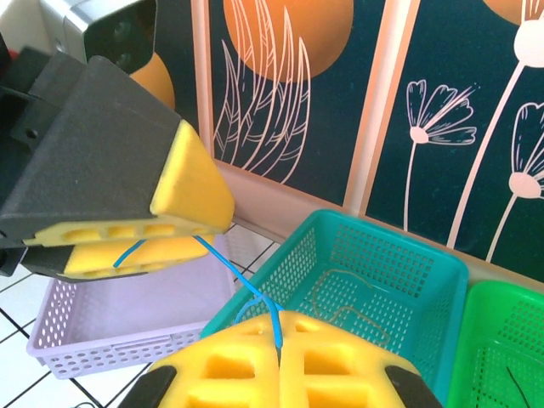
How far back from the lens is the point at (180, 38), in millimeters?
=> 645 mm from the camera.
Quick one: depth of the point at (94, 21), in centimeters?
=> 13.7 cm, roughly.
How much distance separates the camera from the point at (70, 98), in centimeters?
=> Depth: 9.8 cm.
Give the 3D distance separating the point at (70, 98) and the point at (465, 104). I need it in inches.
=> They're about 18.5 in apart.
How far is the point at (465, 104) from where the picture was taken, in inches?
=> I'd estimate 17.1 in.
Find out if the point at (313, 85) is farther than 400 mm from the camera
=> yes
